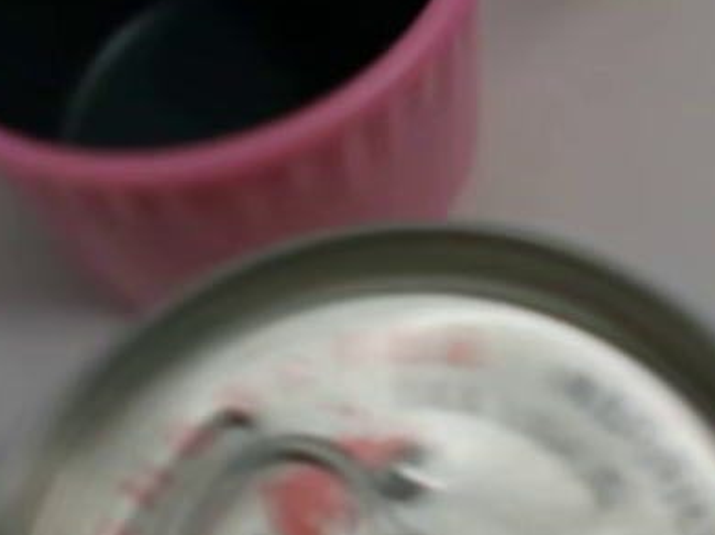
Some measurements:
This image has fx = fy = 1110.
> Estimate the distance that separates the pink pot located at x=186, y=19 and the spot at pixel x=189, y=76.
The distance separating the pink pot located at x=186, y=19 and the spot at pixel x=189, y=76 is roughly 1.4 centimetres.
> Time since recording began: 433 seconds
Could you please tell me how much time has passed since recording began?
433 seconds
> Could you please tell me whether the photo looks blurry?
Yes, the photo looks quite blurry.
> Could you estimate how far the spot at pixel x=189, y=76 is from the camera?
The distance between the lens and the spot at pixel x=189, y=76 is 22.6 centimetres.
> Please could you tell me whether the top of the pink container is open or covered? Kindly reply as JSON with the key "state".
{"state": "open"}
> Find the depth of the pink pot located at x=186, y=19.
Relative to the camera, the pink pot located at x=186, y=19 sits at a depth of 23.2 centimetres.
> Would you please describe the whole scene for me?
This is a blurry close-up of a metal can's round top, which has a ring pull along with red and dark printing. Behind it is a pink round container with a dark interior. Both are on a plain greyish surface.
